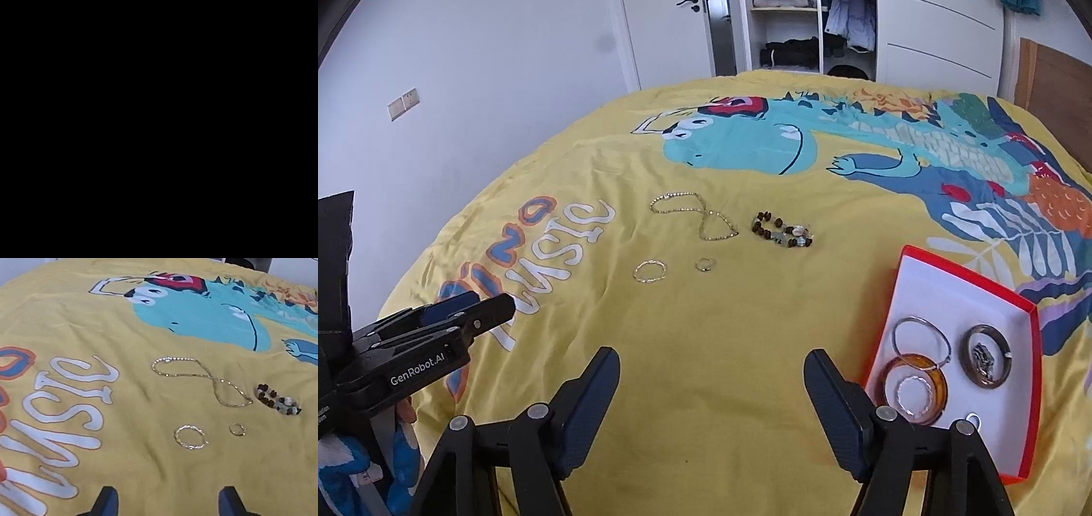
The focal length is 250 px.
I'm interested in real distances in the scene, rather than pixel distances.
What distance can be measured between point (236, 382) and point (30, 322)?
0.42 metres

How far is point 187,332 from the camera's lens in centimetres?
48.0

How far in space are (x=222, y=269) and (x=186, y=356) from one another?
78.4 cm

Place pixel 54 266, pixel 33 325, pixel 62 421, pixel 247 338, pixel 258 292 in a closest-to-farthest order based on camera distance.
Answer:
pixel 62 421 < pixel 33 325 < pixel 247 338 < pixel 258 292 < pixel 54 266

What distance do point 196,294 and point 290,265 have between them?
109.8cm

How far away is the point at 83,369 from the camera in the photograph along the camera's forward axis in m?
0.36

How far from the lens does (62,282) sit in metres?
0.69

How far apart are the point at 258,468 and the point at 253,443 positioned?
0.121 feet

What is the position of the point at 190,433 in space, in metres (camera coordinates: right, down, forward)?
(0.038, 0.056, 0.294)

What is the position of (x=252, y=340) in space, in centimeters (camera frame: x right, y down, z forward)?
(19.6, -10.3, 49.9)

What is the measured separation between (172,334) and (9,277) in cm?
181.8

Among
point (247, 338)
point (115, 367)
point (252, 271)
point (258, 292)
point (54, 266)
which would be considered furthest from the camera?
point (252, 271)

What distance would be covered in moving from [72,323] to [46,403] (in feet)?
0.72

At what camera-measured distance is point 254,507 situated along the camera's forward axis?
222 millimetres

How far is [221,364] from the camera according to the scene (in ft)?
1.33

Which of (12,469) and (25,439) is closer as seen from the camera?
(12,469)

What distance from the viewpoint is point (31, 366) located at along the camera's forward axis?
1.147 ft

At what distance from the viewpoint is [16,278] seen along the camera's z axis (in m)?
0.81

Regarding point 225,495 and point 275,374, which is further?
point 275,374

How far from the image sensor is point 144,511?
8.18 inches

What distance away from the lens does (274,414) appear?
0.34 meters

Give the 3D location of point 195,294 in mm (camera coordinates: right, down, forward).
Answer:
(100, -265, 667)
